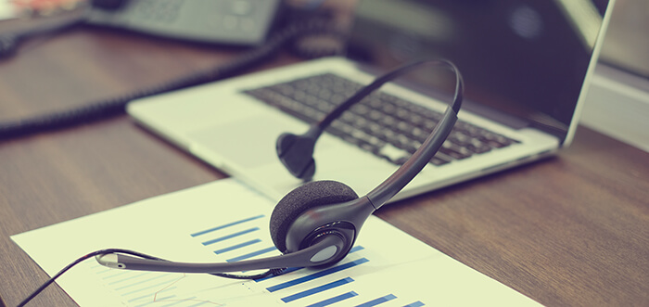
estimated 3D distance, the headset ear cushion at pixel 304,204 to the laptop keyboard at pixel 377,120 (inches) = 9
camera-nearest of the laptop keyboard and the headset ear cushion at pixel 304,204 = headset ear cushion
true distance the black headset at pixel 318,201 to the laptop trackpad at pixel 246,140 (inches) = 8
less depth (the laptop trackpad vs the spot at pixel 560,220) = spot at pixel 560,220
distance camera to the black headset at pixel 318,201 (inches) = 23
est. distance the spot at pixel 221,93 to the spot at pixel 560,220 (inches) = 14
